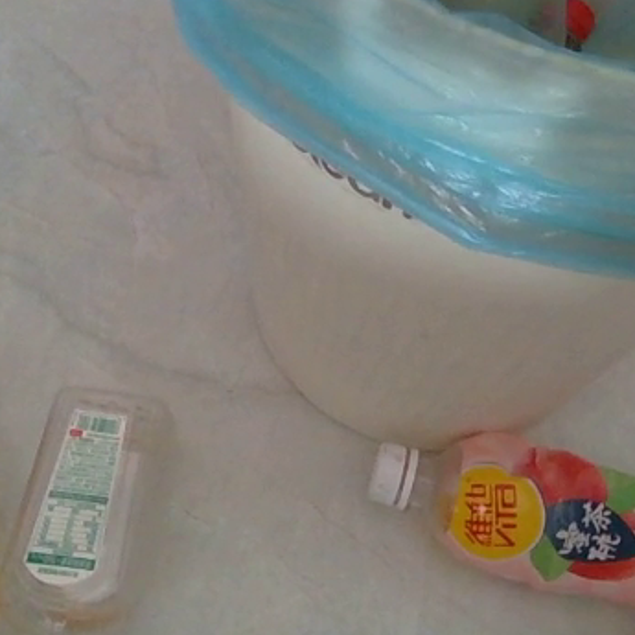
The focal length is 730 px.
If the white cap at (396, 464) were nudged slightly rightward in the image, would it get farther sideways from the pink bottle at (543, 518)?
No.
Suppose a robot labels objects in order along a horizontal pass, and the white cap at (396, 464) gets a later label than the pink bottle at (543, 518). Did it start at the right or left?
Right.
